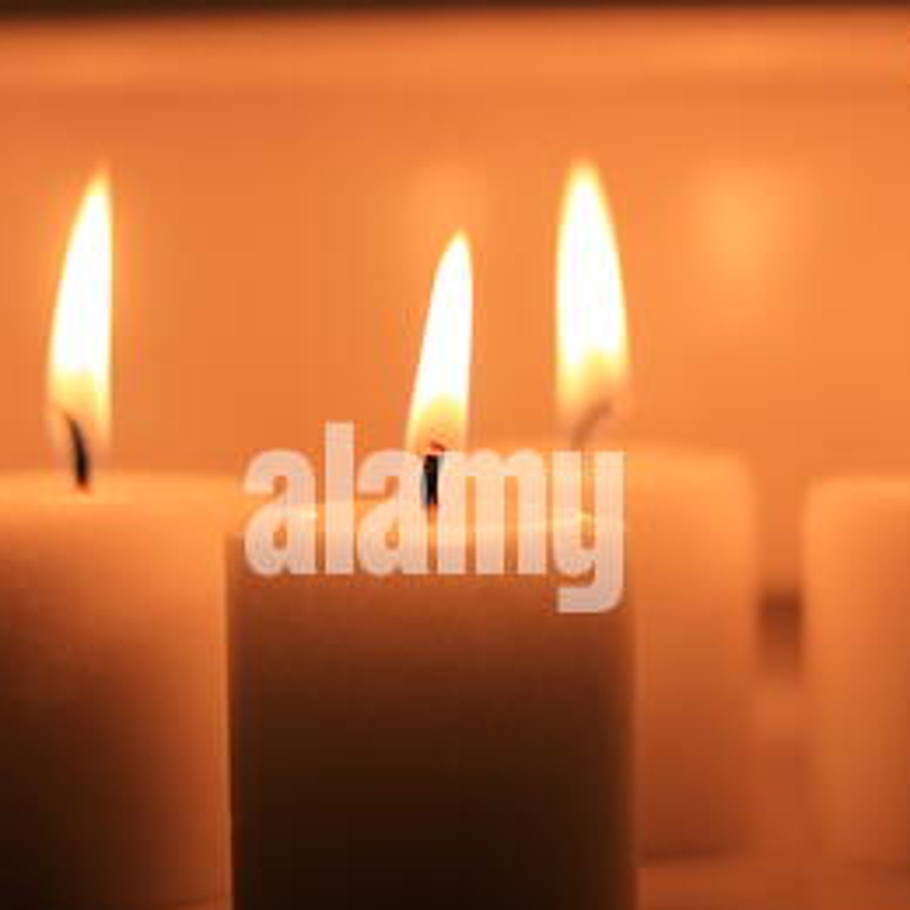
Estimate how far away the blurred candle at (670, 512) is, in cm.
61.2
